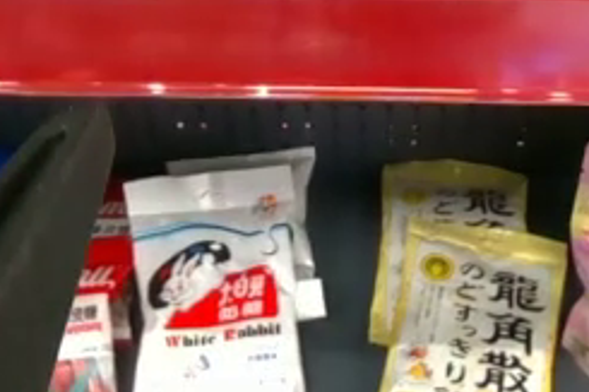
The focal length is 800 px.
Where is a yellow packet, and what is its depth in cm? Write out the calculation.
Pixel: (474, 354)
Endpoints: (399, 321), (554, 354)
Span in pixels = sqrt((554 - 399)^2 + (354 - 321)^2) = 158 px
True span ≈ 12.1 cm
Depth = focal length * true span / span in pixels = 800 * 12.1 / 158 = 61.3 cm
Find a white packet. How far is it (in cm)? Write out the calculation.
Pixel: (217, 371)
Endpoints: (143, 313), (292, 300)
Span in pixels = sqrt((292 - 143)^2 + (313 - 300)^2) = 150 px
True span ≈ 11.7 cm
Depth = focal length * true span / span in pixels = 800 * 11.7 / 150 = 62.4 cm
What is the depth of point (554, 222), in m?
0.712
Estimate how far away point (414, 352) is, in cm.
60.6
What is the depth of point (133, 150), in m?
0.771
